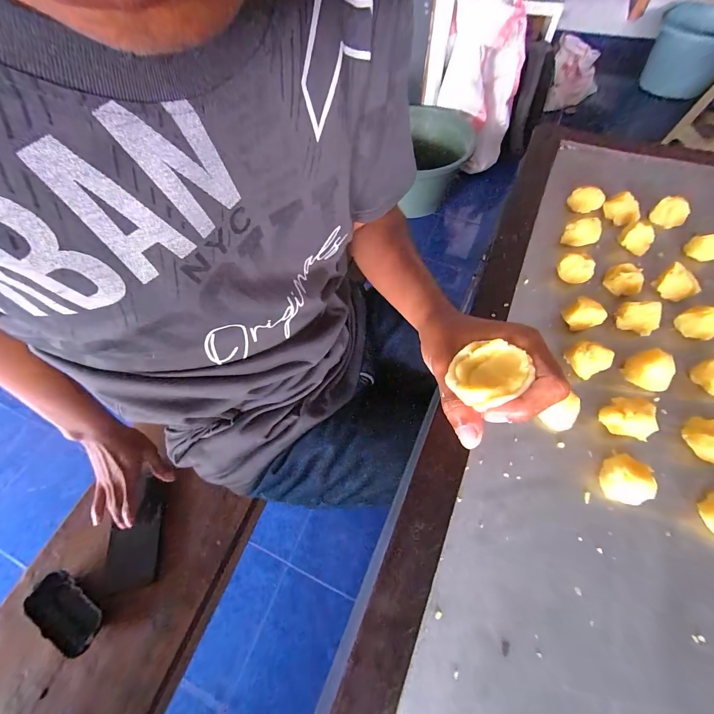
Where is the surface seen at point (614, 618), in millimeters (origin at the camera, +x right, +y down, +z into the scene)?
(170, 172, 202)

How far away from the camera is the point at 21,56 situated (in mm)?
100

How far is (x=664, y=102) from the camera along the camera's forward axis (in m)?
1.61

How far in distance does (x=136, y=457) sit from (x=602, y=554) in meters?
0.54

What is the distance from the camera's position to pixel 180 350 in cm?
25.0

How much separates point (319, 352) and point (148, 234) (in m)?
0.19

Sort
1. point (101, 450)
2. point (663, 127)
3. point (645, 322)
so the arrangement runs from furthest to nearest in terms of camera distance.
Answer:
point (663, 127) → point (101, 450) → point (645, 322)

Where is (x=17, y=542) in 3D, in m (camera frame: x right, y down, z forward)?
(-0.990, 0.541, 0.892)

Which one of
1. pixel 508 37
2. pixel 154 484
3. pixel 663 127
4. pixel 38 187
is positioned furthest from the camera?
pixel 663 127

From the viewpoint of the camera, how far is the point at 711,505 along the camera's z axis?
0.726 ft

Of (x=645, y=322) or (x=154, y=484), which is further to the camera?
(x=154, y=484)

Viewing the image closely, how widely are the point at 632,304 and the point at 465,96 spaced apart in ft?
4.95

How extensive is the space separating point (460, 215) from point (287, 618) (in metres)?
2.04

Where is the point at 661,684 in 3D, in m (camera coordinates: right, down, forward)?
(0.184, 0.198, 0.185)

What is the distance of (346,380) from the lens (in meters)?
0.37

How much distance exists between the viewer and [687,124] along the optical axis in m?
1.44

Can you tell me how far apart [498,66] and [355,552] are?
194.5cm

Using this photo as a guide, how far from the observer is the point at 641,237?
33.5cm

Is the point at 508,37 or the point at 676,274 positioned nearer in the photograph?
the point at 676,274

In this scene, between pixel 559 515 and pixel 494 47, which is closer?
pixel 559 515

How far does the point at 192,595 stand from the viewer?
0.41 meters

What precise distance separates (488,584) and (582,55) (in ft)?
8.43

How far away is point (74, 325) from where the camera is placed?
0.19 meters
